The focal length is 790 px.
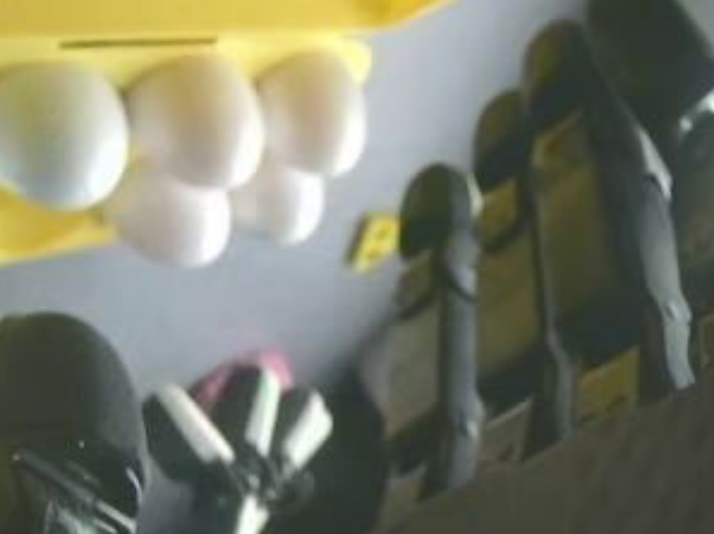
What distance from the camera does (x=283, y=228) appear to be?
313 mm

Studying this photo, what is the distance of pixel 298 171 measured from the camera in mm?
302

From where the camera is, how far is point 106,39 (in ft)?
0.768

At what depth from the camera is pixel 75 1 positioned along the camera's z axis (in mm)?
226

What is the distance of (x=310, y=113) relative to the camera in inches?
11.04

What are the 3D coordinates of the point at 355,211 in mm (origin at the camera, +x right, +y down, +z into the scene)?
(0, -31, 457)

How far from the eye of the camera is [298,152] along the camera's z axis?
28.5 centimetres

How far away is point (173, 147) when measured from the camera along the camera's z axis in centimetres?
25.6

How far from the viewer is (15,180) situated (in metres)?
0.230

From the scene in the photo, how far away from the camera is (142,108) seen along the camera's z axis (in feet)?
0.831

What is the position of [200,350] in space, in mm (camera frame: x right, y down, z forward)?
(-96, 52, 502)

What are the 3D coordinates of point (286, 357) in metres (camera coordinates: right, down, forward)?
(-0.051, 0.067, 0.590)
